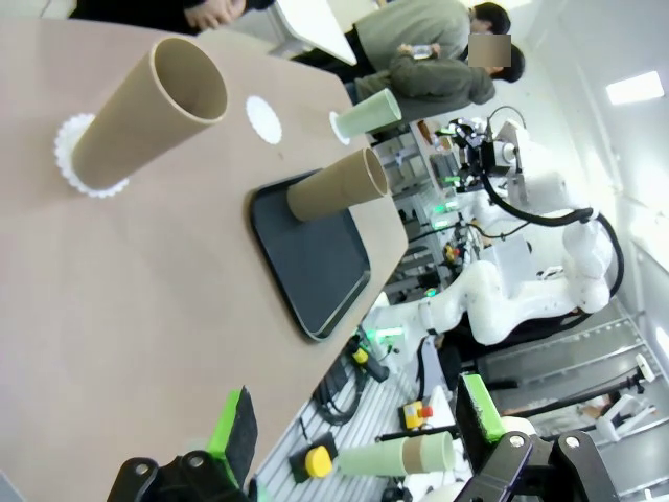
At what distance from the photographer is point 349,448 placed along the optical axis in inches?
31.54

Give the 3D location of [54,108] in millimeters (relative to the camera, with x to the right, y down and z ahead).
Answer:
(-292, -162, 309)

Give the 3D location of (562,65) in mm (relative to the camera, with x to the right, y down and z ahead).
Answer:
(2833, -2333, 3530)

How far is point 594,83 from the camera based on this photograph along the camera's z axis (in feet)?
9.95

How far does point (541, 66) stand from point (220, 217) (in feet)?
17.17

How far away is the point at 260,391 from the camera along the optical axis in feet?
1.49

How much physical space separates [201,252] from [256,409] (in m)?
0.20

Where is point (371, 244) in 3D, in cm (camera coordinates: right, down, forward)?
(10.0, -3.4, 86.2)

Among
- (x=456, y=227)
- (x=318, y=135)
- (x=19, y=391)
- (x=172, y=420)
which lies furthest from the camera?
(x=456, y=227)

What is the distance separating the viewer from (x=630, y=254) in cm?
311.0

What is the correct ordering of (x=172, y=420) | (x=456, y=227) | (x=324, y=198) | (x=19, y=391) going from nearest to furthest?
(x=19, y=391) < (x=172, y=420) < (x=324, y=198) < (x=456, y=227)

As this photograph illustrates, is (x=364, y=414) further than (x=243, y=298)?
Yes

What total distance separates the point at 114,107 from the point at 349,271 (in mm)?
541

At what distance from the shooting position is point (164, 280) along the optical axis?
0.39 metres

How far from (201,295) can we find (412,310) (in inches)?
29.19

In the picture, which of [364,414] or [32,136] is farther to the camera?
[364,414]

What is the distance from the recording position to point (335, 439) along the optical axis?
30.51 inches

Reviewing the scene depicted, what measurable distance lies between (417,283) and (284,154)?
7.478ft

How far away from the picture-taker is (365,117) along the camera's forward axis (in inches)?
33.94

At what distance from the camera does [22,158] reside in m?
0.27

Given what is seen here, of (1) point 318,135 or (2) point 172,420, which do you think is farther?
(1) point 318,135

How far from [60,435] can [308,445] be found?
0.56 m

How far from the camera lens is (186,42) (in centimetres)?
25.5
